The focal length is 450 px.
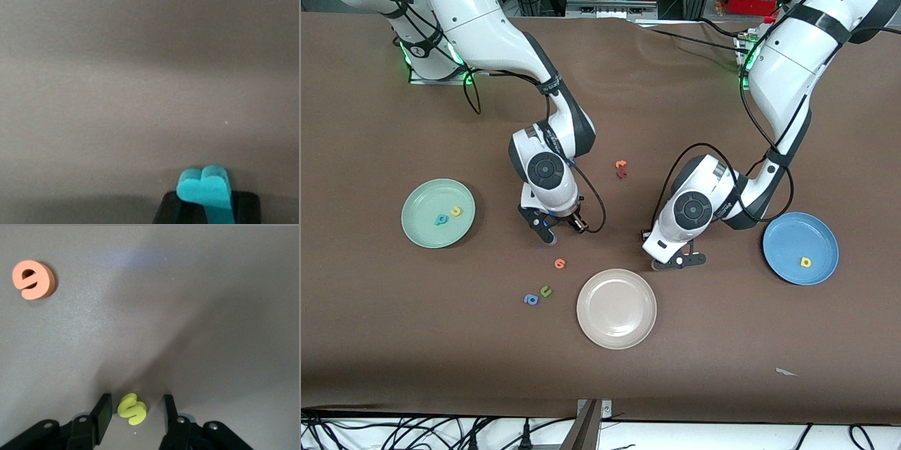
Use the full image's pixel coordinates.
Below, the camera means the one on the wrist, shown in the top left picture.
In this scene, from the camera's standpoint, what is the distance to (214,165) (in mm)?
156

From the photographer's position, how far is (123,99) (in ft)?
0.501

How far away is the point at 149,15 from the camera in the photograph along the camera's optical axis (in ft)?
0.461

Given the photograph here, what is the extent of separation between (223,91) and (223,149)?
2.1 centimetres

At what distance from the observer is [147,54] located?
0.145 meters

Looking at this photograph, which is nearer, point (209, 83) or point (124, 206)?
point (209, 83)

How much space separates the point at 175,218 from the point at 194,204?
1.5 centimetres

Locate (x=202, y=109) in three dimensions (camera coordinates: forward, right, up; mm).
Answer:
(149, 18, 1)

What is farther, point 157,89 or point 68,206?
point 68,206

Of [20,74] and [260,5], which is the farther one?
[20,74]

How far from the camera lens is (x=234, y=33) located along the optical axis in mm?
138

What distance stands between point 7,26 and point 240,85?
7.6cm

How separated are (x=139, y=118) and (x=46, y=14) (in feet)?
0.145

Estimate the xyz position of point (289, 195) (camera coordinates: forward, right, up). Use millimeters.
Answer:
(156, 48, -29)

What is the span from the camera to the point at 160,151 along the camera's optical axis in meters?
0.158

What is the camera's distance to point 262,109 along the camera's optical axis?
146mm

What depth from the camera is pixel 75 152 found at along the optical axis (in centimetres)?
16.3
